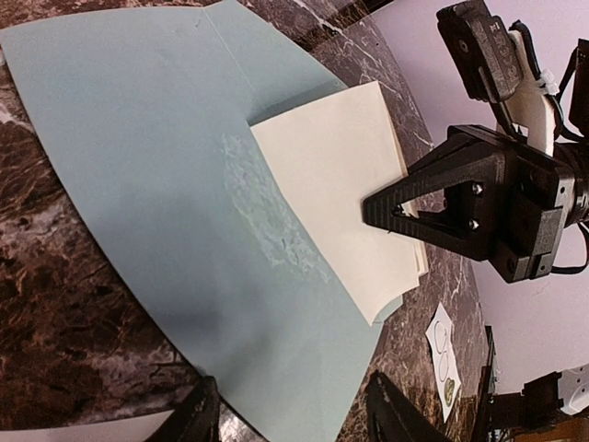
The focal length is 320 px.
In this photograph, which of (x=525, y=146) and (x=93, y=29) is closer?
(x=93, y=29)

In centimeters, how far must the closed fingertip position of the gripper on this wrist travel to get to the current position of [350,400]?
7.5

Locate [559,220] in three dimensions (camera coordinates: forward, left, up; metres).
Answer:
(0.118, -0.138, 0.001)

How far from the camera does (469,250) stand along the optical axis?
16.1 centimetres

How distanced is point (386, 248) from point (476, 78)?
0.109 meters

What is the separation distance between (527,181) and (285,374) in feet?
0.505

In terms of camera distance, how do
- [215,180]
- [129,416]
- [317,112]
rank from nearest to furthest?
[129,416] < [215,180] < [317,112]

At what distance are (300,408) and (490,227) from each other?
13.7 cm

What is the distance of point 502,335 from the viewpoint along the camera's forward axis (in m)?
0.549

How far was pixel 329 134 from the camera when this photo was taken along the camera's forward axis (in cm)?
15.0

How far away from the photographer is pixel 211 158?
0.122m

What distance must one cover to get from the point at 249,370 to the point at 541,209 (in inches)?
5.94

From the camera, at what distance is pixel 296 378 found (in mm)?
126

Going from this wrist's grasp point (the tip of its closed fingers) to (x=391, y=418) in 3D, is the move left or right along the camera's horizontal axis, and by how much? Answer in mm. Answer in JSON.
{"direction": "right", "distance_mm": 26}

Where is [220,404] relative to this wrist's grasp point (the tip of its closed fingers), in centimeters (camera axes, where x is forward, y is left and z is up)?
(0.4, 2.5, -0.9)

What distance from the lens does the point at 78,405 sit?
0.208ft

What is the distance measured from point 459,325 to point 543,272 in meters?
0.252

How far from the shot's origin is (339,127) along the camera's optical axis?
149 millimetres

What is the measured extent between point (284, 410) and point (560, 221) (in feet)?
0.527

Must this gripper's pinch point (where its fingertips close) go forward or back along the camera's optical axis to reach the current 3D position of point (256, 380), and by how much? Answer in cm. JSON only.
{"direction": "forward", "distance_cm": 1.8}

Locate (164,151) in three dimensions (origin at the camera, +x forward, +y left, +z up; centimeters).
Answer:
(10.6, 4.4, 2.6)

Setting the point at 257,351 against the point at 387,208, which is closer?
the point at 257,351

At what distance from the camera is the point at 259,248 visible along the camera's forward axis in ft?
0.425

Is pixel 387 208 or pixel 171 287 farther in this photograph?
pixel 387 208

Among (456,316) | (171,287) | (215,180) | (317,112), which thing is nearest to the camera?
(171,287)

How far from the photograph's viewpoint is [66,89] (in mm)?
81

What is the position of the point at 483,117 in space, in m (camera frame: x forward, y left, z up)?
(0.479, -0.360, 0.192)
